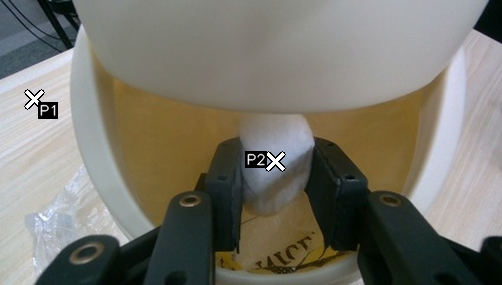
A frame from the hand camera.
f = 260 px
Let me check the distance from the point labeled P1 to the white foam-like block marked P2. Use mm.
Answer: roughly 287 millimeters
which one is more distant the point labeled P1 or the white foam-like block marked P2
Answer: the point labeled P1
